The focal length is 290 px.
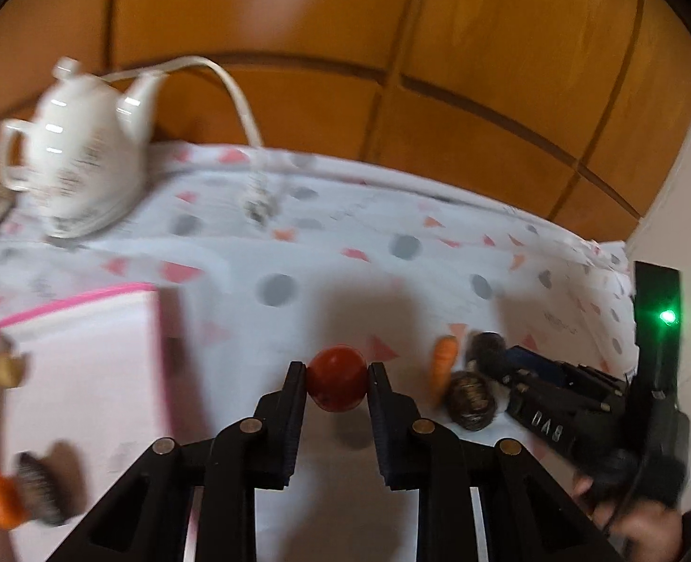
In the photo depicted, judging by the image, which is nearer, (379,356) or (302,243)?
(379,356)

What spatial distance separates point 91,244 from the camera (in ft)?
0.690

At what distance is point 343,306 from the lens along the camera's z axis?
22.7cm

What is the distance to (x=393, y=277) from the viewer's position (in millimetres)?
267

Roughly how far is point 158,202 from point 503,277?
16.34 inches

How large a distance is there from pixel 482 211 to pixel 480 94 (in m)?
0.181

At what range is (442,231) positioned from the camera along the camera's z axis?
346 mm

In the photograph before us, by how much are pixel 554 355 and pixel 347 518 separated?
27.7 cm

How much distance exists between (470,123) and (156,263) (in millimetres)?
409

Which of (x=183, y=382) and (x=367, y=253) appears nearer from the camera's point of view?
(x=183, y=382)

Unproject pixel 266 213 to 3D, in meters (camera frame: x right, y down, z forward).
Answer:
(-0.080, -0.069, 0.283)

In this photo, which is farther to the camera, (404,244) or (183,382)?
(404,244)

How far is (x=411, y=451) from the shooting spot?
6.9 cm

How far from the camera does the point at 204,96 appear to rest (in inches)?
10.78

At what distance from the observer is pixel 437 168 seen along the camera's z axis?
0.383 meters

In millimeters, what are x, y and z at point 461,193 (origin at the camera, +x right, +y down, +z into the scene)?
(175, -132, 401)

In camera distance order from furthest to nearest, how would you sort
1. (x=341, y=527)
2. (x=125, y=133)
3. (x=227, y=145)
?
1. (x=227, y=145)
2. (x=125, y=133)
3. (x=341, y=527)

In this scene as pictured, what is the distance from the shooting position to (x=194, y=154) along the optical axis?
0.303m

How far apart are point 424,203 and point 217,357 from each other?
315 mm

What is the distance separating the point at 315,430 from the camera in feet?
0.517

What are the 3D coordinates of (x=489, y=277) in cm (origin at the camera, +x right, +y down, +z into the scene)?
(16.9, -0.5, 31.1)

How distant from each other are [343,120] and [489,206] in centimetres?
26.2

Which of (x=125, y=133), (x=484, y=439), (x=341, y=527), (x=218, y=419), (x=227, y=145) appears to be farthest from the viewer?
(x=227, y=145)
